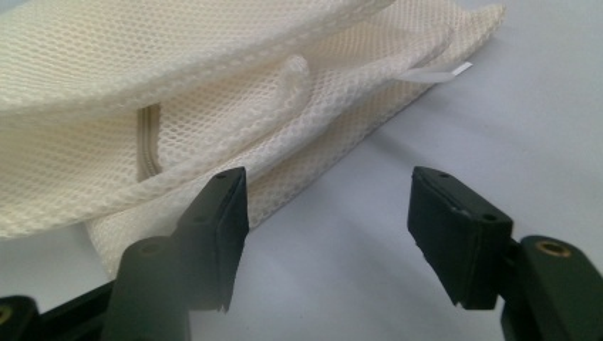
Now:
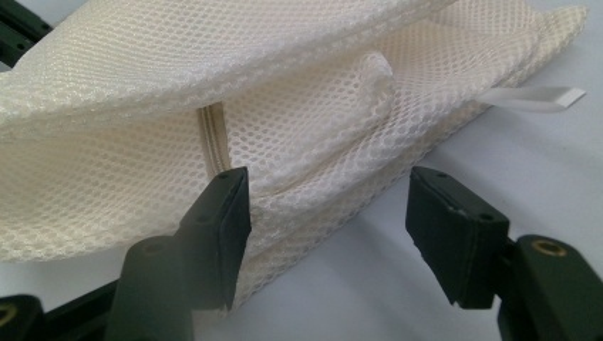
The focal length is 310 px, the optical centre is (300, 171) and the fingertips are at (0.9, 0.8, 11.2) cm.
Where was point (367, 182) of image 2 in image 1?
[306, 160]
